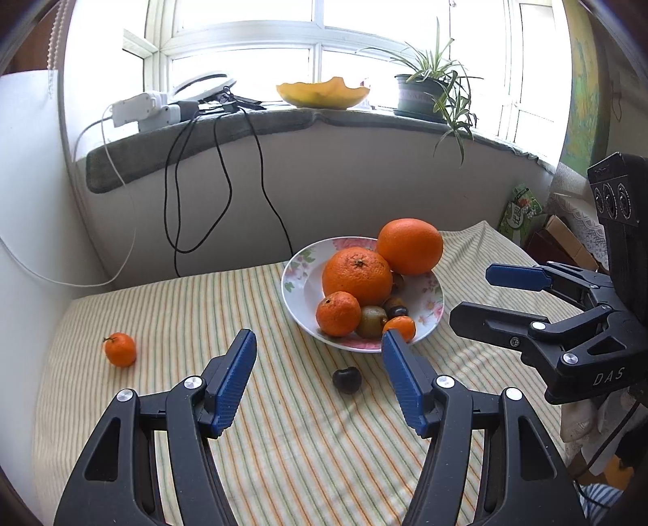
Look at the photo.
depth at the green packet at column 521, row 213:
63 centimeters.
depth at the small mandarin at column 120, row 349:
18 centimeters.
depth at the flowered plate at column 296, row 279:
27 centimeters.
depth at the potted plant at column 425, row 87:
41 centimeters.
depth at the power strip at column 138, row 111:
28 centimeters.
depth at the spot at column 381, row 65:
95 centimeters.
the yellow bowl at column 324, row 92 depth estimate:
35 centimeters.
closest to lens, the spot at column 142, row 404 or the spot at column 306, row 289:
The spot at column 142, row 404.
